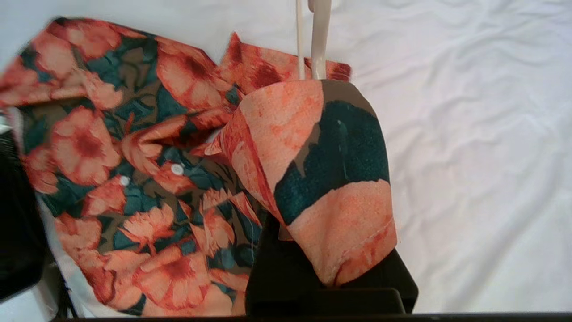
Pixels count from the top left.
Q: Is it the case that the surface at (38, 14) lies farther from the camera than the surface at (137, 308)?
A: yes
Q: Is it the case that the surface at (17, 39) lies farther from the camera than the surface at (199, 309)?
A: yes
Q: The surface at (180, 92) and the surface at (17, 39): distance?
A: Estimated: 264 mm.
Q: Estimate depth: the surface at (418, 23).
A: 401 mm.
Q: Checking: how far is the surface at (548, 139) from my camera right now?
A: I'd say 382 mm.
